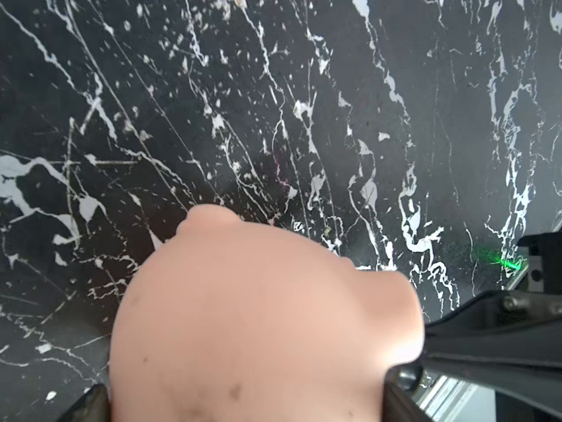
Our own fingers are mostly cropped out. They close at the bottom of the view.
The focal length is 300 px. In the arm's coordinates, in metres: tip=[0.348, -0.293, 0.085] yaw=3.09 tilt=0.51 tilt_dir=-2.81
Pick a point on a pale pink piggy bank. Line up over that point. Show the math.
Pale pink piggy bank: pixel (243, 330)
Where the gripper would land: (245, 401)
Error right in the picture ≈ -0.005 m
Error up in the picture ≈ 0.031 m
Picture right, in the arm's axes = (cos(yaw), sin(yaw)) = (cos(3.09), sin(3.09)) = (-0.999, 0.052)
Picture up, in the arm's axes = (-sin(yaw), cos(yaw)) = (-0.052, -0.999)
Move = error right · picture right + error up · picture up = -0.005 · (-0.999, 0.052) + 0.031 · (-0.052, -0.999) = (0.003, -0.031) m
Goal = tip + move = (0.348, -0.293) + (0.003, -0.031) = (0.351, -0.324) m
Distance to move = √(0.003² + (-0.031)²) = 0.031 m
Lined up before moving (within 0.02 m)? 0.031 ≥ 0.02, so no
